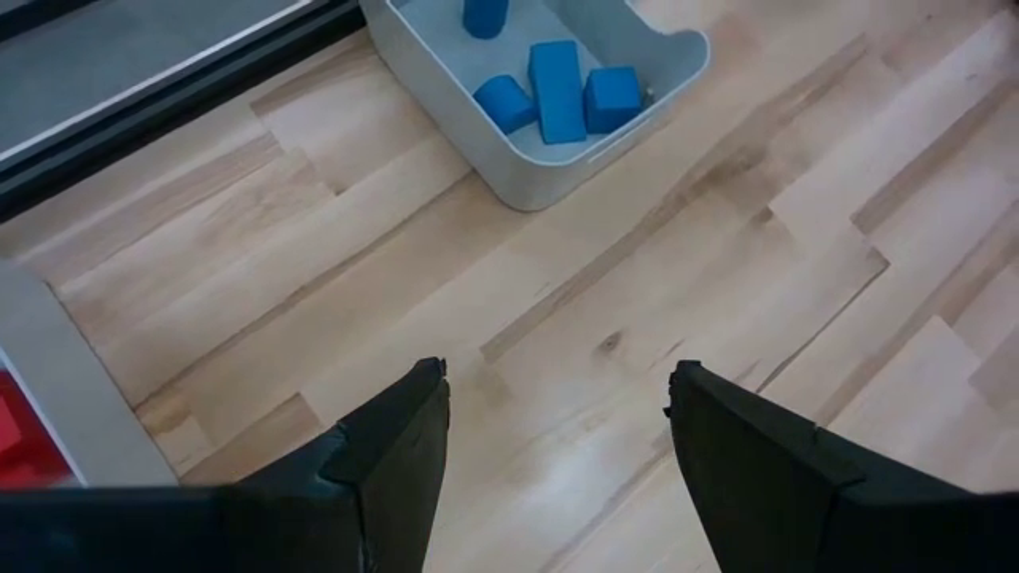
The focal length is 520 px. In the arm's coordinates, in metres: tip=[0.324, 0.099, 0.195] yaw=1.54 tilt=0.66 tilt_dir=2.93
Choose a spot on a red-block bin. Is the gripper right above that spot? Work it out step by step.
Red-block bin: at (34, 467)
Where the gripper would land: (484, 424)
Error right in the picture: about -0.220 m
Error up in the picture: about -0.022 m
Picture right, in the arm's axes = (cos(yaw), sin(yaw)) = (cos(1.54), sin(1.54)) = (0.031, 1.000)
Picture up, in the arm's axes = (-sin(yaw), cos(yaw)) = (-1.000, 0.031)
Move = error right * picture right + error up * picture up = -0.220 * (0.031, 1.000) + (-0.022) * (-1.000, 0.031) = (0.015, -0.221) m
Target = tip + move = (0.324, 0.099) + (0.015, -0.221) = (0.339, -0.122) m
Distance to move = sqrt(0.015^2 + (-0.221)^2) = 0.222 m
Lined up (within 0.02 m)? 0.222 >= 0.02, so no
